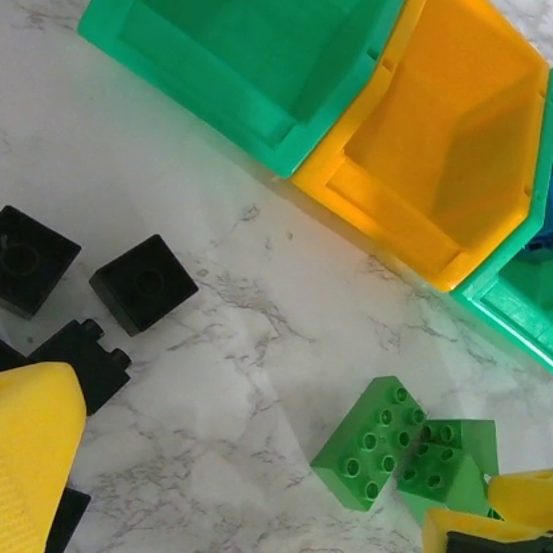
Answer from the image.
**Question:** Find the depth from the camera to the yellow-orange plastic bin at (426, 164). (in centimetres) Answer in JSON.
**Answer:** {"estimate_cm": 37.7}

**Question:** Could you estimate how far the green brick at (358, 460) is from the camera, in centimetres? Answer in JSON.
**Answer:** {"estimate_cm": 25.5}

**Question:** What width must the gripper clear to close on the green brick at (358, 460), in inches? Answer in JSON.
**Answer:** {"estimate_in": 1.4}

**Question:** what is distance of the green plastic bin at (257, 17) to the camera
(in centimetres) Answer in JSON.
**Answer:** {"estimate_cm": 32.8}

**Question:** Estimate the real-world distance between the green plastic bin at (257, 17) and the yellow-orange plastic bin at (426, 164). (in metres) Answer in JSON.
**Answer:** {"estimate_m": 0.152}

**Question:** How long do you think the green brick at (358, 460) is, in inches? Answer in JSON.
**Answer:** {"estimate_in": 2.5}

